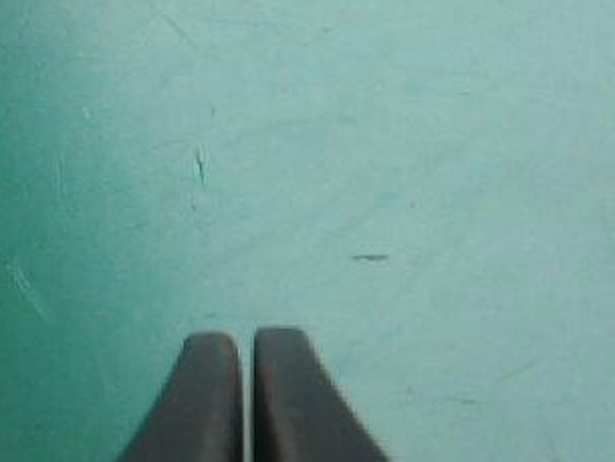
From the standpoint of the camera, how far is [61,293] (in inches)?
9.86

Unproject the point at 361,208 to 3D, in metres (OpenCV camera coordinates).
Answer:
(0.014, -0.006, 0.259)

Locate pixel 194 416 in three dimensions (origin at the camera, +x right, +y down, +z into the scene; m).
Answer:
(-0.011, 0.017, 0.095)

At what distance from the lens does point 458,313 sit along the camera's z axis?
0.250m

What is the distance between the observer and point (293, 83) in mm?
272

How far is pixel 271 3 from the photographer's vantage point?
281 mm

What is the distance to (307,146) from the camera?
0.265m

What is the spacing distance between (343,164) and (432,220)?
0.089ft

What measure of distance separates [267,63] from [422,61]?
0.140 feet

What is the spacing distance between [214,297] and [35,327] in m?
0.045

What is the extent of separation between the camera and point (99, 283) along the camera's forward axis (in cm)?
25.1

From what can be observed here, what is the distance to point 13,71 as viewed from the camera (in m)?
0.273

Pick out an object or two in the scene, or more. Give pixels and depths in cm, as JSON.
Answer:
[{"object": "short dark fleck", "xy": [370, 257], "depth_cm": 25.4}, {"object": "fine scratch", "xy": [200, 168], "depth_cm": 26.2}, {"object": "pale scuff", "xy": [27, 289], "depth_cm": 25.0}]

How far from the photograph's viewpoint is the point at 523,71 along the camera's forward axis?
273 mm

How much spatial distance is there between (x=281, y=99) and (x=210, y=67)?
0.073ft
